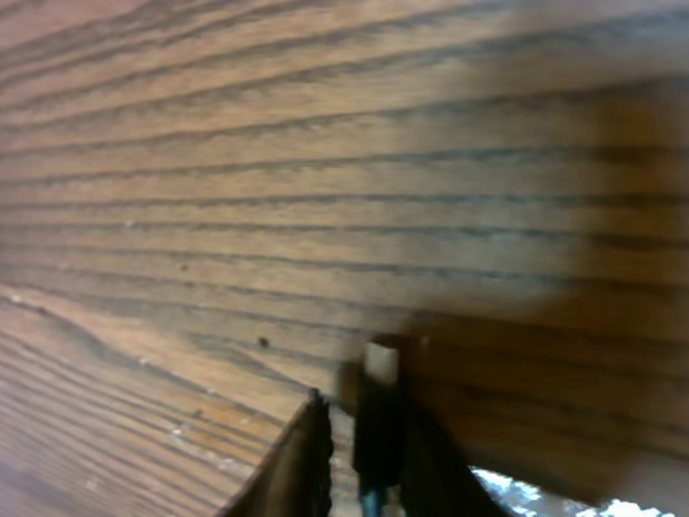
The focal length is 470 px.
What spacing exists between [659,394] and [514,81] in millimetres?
59

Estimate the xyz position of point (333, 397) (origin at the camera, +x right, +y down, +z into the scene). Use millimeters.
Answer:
(-2, 31, 107)

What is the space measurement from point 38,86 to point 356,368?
11.2cm

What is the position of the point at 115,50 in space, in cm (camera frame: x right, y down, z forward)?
(-5.4, -4.9, 11.4)

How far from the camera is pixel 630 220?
72mm

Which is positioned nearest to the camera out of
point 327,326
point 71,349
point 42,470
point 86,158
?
point 327,326

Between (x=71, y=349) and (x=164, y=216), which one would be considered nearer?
(x=164, y=216)

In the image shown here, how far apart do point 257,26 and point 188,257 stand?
0.182ft

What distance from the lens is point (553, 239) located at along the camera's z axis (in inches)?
3.09

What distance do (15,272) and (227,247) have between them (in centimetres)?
8.5

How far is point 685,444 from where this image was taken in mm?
76

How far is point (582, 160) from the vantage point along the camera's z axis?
74 millimetres

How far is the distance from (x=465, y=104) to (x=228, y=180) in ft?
0.180

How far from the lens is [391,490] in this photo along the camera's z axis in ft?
0.313

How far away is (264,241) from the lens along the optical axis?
0.106 metres

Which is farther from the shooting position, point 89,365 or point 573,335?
point 89,365

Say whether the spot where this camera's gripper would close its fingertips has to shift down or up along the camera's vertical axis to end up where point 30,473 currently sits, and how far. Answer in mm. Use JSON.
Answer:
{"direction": "down", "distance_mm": 42}

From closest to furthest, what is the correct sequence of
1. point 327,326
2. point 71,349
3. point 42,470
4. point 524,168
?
point 524,168
point 327,326
point 71,349
point 42,470

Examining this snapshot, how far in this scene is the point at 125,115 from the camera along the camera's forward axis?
0.116 metres

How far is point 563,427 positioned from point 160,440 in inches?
4.33

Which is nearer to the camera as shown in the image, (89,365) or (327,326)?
(327,326)

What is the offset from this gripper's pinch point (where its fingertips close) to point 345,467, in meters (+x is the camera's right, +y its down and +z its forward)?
(-0.007, 0.014, 0.014)

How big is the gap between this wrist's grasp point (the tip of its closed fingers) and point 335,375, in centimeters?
1.6

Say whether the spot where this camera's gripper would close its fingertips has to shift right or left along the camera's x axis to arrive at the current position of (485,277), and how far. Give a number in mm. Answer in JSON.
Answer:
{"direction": "right", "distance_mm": 19}

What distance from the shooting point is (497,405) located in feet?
0.294

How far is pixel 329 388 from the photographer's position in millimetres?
107

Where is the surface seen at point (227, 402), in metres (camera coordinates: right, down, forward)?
(-0.030, 0.037, 0.122)
